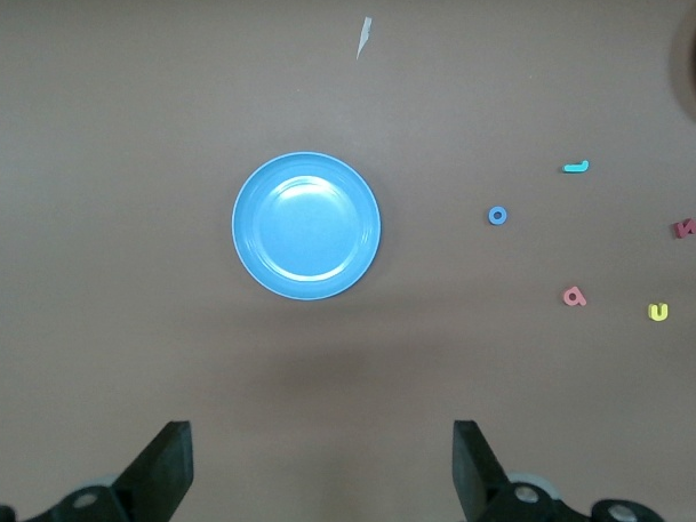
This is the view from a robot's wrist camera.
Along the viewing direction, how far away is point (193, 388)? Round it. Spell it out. sixty-five centimetres
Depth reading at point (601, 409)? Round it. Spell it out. sixty-five centimetres
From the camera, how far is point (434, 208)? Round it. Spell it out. sixty-one centimetres
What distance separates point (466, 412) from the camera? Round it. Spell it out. sixty-five centimetres
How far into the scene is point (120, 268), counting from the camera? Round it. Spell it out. sixty-two centimetres
